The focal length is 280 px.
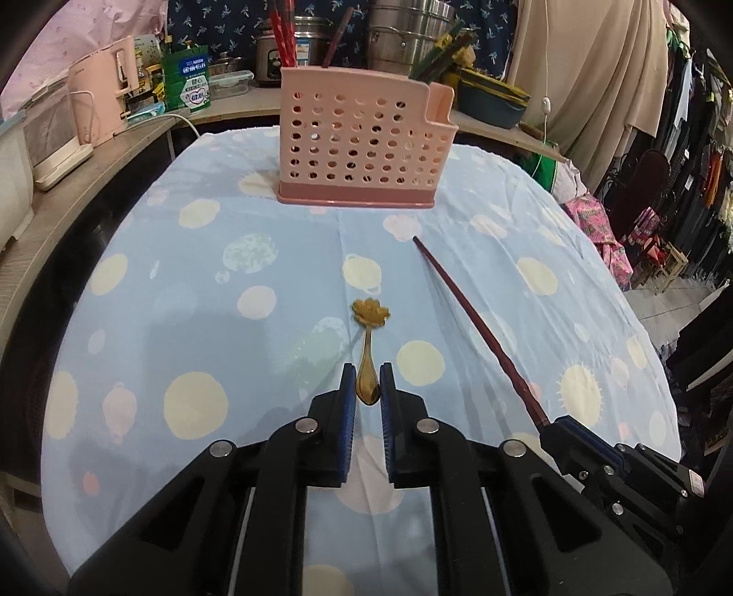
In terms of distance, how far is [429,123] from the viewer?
236 mm

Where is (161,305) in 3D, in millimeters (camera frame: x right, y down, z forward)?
(-166, 6, 184)

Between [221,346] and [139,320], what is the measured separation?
0.08 metres

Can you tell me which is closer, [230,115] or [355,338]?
[355,338]

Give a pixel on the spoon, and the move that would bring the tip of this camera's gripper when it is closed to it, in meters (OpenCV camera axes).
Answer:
[368, 349], offset (0.001, 0.000, 0.059)

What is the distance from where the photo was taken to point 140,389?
0.14 metres

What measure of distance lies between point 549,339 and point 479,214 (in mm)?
181

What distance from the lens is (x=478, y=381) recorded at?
185mm

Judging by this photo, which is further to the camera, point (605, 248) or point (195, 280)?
point (605, 248)

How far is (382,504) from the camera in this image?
12.9 centimetres

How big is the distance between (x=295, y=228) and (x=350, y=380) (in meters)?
0.19

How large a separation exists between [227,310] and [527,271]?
29.0 centimetres

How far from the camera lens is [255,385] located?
0.533 ft

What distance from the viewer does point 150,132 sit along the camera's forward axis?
1.119 feet

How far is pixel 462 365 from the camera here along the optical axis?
192 millimetres

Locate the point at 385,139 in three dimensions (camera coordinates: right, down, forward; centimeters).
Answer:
(1.8, -15.4, 24.4)

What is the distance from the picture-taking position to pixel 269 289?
21.0 cm

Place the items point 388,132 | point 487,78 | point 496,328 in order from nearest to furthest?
point 496,328 < point 388,132 < point 487,78

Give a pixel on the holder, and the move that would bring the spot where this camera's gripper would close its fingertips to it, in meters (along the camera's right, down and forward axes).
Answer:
(362, 142), offset (-0.004, -0.184, 0.113)
